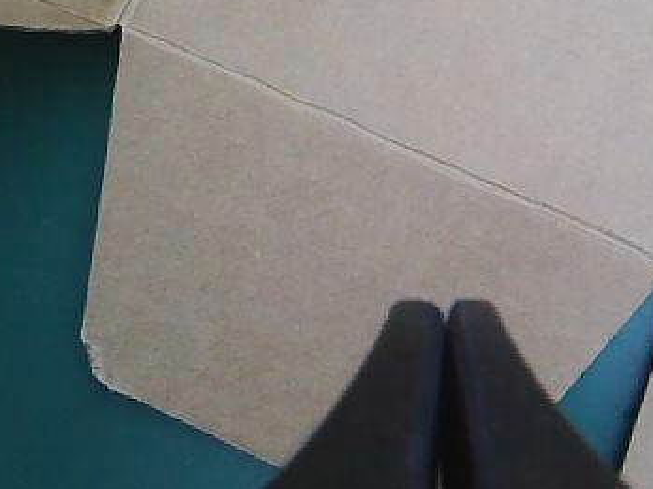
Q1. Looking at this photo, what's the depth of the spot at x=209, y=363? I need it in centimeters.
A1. Roughly 28.3 cm from the viewpoint.

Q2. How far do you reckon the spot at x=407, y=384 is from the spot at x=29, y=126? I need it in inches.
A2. Somewhere around 9.1 in.

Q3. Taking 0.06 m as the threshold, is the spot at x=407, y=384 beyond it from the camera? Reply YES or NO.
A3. YES.

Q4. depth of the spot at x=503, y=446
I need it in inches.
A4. It's about 3.4 in away.

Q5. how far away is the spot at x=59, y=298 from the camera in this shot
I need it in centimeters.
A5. 29.3 cm from the camera.

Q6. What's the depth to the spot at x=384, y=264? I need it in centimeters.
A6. Depth: 27.6 cm.

